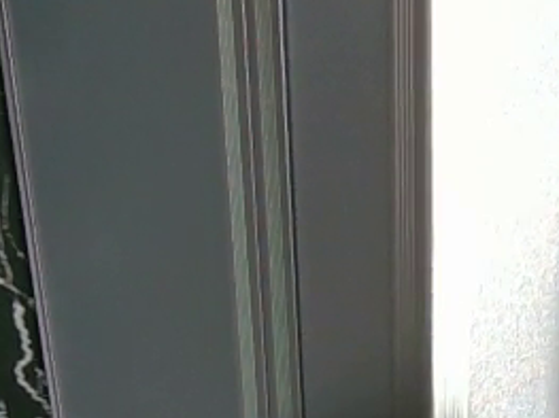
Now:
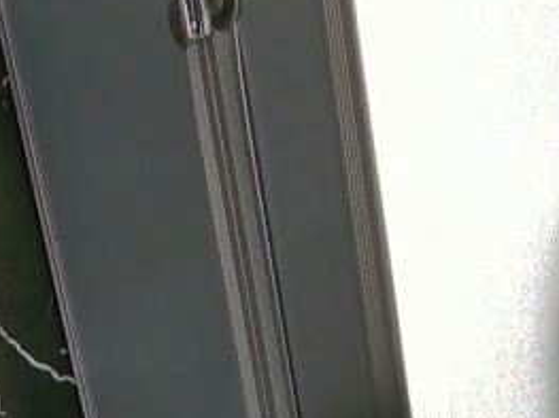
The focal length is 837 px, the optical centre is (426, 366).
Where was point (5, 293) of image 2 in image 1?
out of view
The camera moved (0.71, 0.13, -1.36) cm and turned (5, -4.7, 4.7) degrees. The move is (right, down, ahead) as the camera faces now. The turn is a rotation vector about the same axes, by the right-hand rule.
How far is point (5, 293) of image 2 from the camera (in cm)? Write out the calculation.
Same point in image 1: out of view, so can't triangulate
Depth ≈ 23.3 cm
